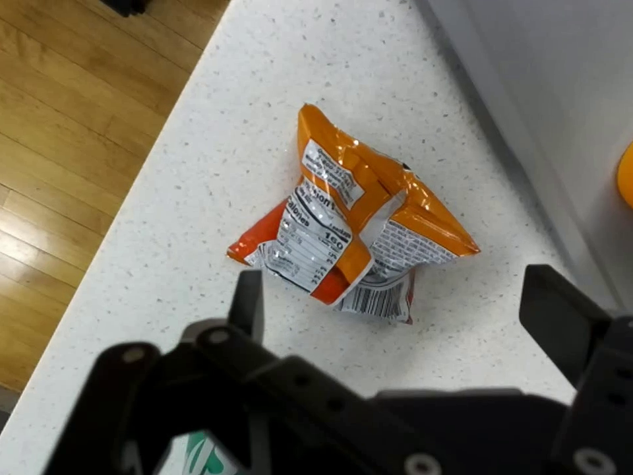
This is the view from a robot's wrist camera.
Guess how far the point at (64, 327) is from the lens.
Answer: 30.7 cm
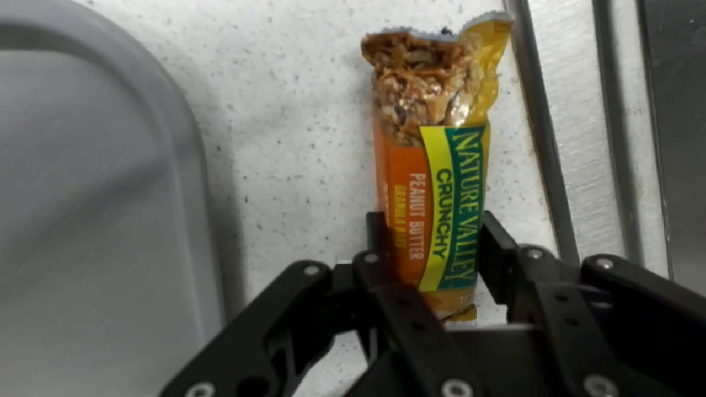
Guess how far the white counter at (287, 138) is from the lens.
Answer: 16.1 cm
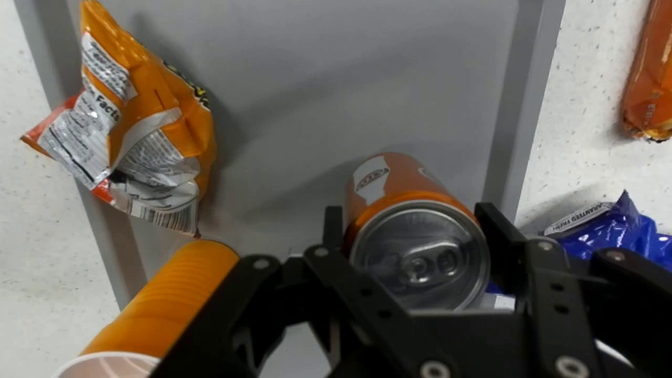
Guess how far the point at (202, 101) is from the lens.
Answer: 22.6 cm
